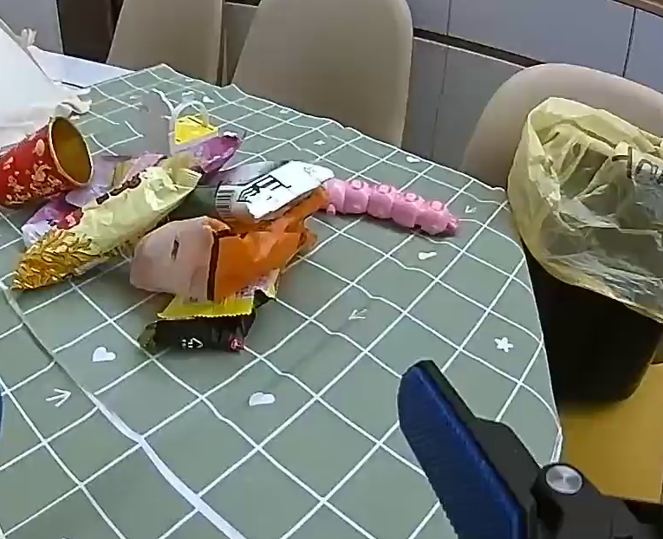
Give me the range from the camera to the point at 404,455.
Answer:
About 291 mm.
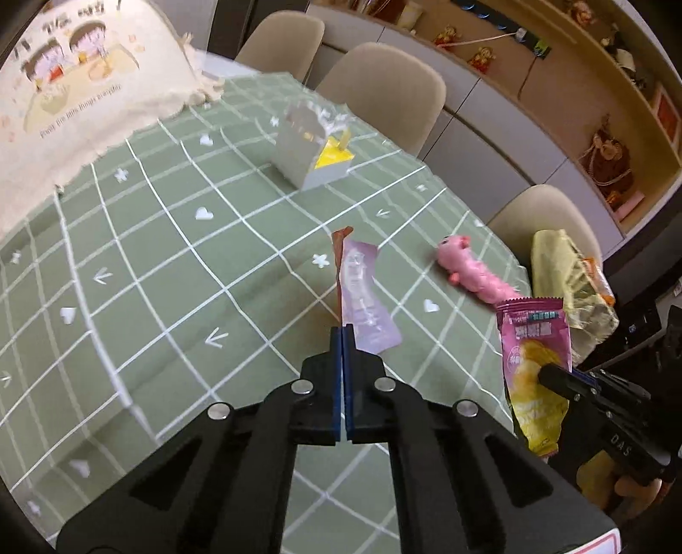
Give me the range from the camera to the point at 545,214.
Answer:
About 365 mm.
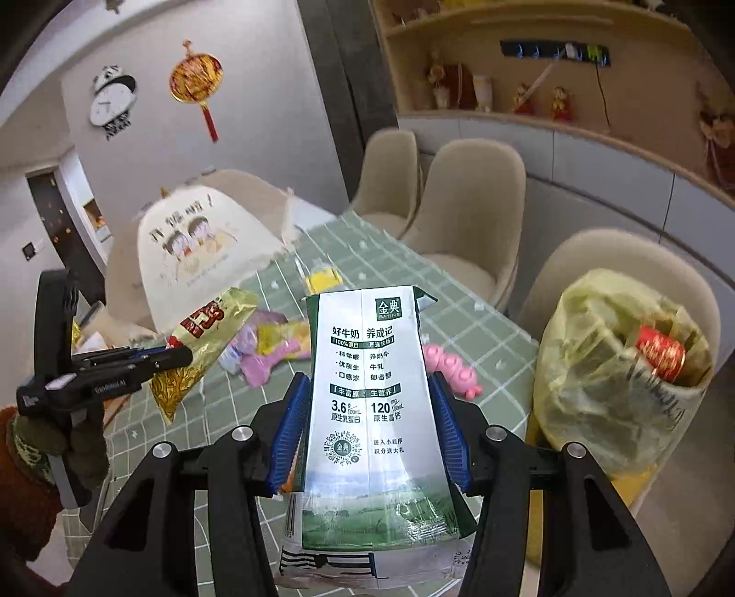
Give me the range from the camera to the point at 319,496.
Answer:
About 77 mm.
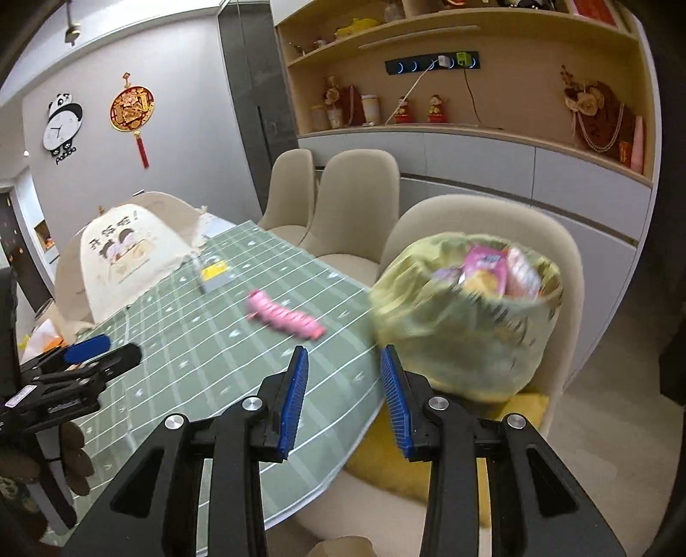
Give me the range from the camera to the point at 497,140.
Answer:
About 638 mm.
